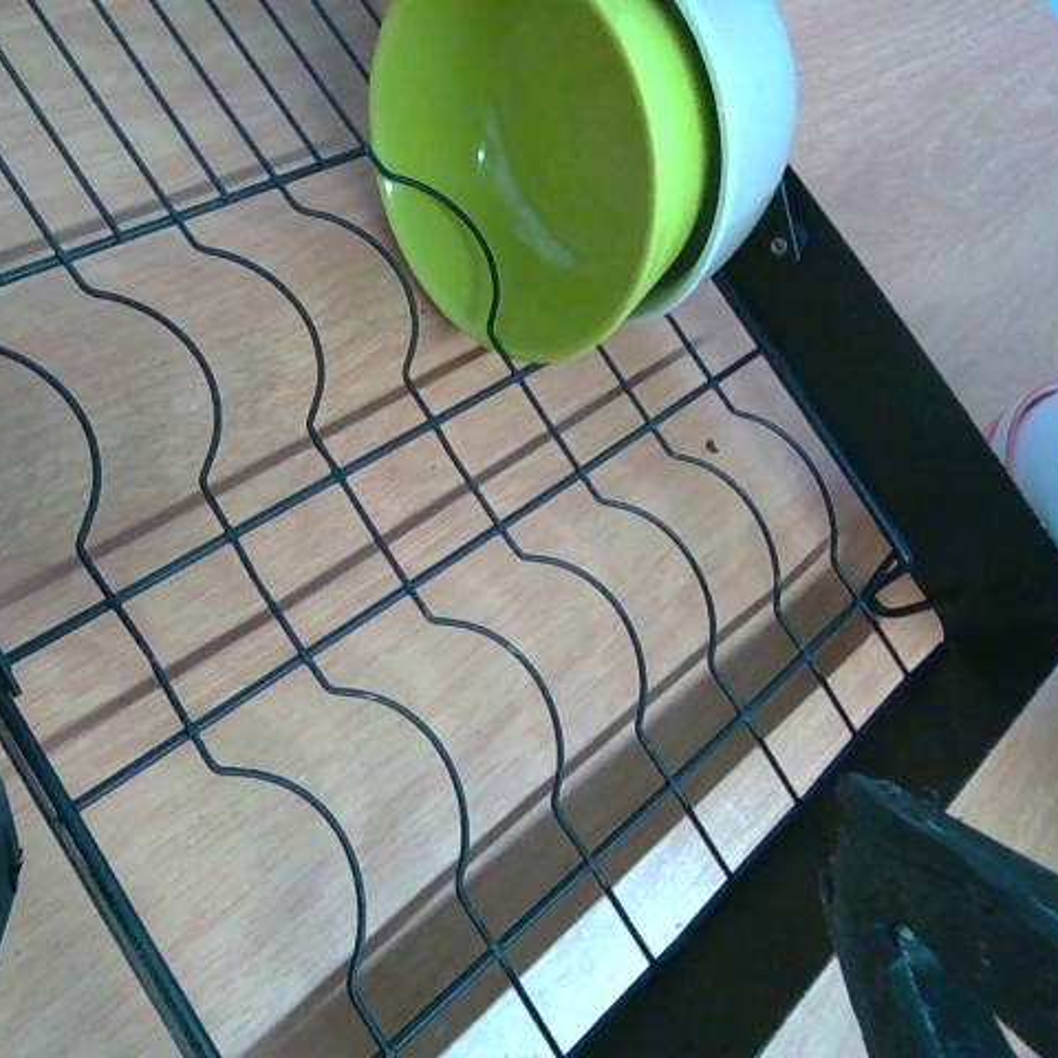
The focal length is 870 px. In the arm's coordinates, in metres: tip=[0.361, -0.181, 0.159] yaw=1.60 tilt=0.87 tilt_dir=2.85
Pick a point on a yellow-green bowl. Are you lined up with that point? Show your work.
Yellow-green bowl: pixel (556, 115)
Going straight down, the gripper lands at: (216, 836)
Error right in the picture ≈ 0.075 m
Error up in the picture ≈ 0.211 m
Picture right, in the arm's axes = (cos(yaw), sin(yaw)) = (cos(1.60), sin(1.60)) = (-0.029, 1.000)
Picture up, in the arm's axes = (-sin(yaw), cos(yaw)) = (-1.000, -0.029)
Move = error right * picture right + error up * picture up = 0.075 * (-0.029, 1.000) + 0.211 * (-1.000, -0.029) = (-0.213, 0.069) m
Target = tip + move = (0.361, -0.181) + (-0.213, 0.069) = (0.148, -0.112) m
Distance to move = sqrt((-0.213)^2 + 0.069^2) = 0.224 m
Lined up (within 0.02 m)? 0.224 >= 0.02, so no
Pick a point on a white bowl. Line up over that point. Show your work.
White bowl: pixel (741, 34)
Going straight down, the gripper lands at: (216, 836)
Error right in the picture ≈ 0.095 m
Error up in the picture ≈ 0.190 m
Picture right, in the arm's axes = (cos(yaw), sin(yaw)) = (cos(1.60), sin(1.60)) = (-0.029, 1.000)
Picture up, in the arm's axes = (-sin(yaw), cos(yaw)) = (-1.000, -0.029)
Move = error right * picture right + error up * picture up = 0.095 * (-0.029, 1.000) + 0.190 * (-1.000, -0.029) = (-0.193, 0.089) m
Target = tip + move = (0.361, -0.181) + (-0.193, 0.089) = (0.168, -0.092) m
Distance to move = sqrt((-0.193)^2 + 0.089^2) = 0.213 m
Lined up to begin with (within 0.02 m)? 0.213 >= 0.02, so no
